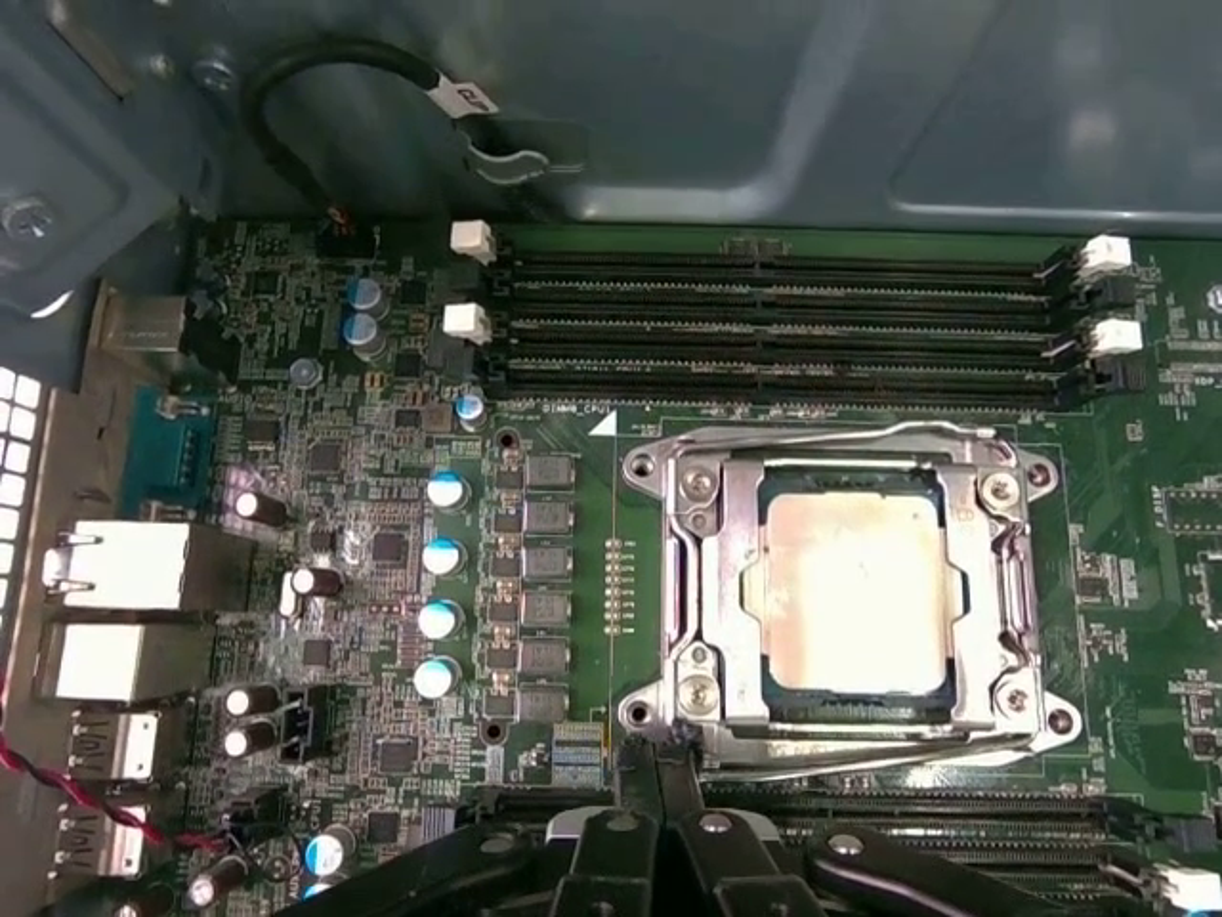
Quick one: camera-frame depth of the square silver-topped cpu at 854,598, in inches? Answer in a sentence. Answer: The square silver-topped cpu at 854,598 appears at a camera distance of 6.6 in.
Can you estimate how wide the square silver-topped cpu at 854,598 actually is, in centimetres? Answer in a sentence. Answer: Edge to edge, the square silver-topped cpu at 854,598 spans 4.6 cm.
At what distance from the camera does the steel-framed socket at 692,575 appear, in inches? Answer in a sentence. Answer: The distance between the lens and the steel-framed socket at 692,575 is 6.7 in.
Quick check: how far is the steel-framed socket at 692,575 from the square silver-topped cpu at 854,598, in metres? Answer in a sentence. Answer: The vector from the steel-framed socket at 692,575 to the square silver-topped cpu at 854,598 has a length of 0.036 m.
